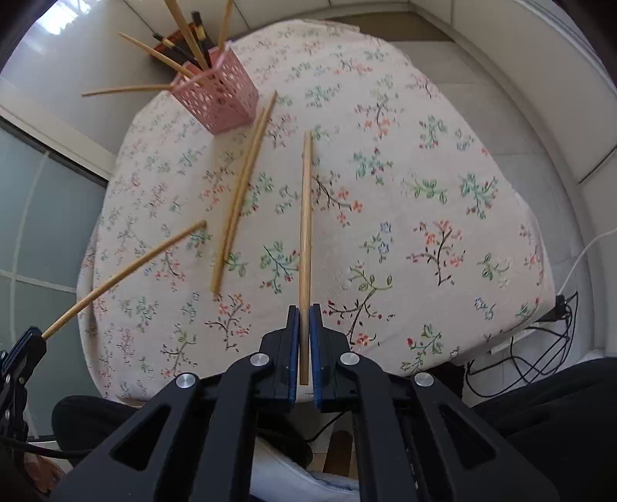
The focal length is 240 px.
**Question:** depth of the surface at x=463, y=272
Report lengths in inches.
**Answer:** It's roughly 6.6 inches from the lens.

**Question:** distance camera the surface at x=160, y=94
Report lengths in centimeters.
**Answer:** Close to 40.6 centimeters.

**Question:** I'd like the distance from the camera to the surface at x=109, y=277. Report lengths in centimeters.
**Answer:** The surface at x=109, y=277 sits about 29.9 centimeters away.

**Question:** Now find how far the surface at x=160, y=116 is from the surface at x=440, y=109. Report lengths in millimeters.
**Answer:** It's about 505 millimeters.

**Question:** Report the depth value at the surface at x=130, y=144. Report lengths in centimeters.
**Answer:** Around 38.6 centimeters.

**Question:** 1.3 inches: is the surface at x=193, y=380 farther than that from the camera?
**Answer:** yes

